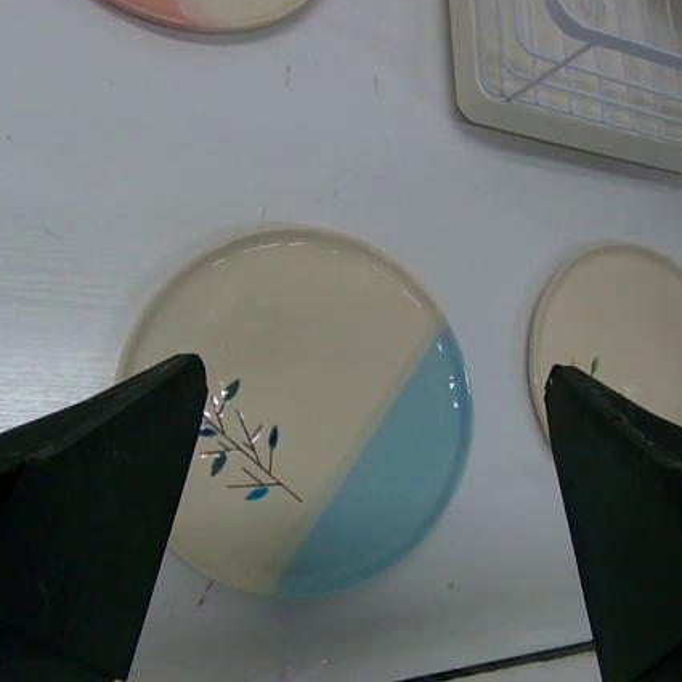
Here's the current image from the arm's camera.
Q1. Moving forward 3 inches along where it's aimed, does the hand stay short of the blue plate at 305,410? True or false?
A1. true

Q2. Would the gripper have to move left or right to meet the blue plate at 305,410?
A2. left

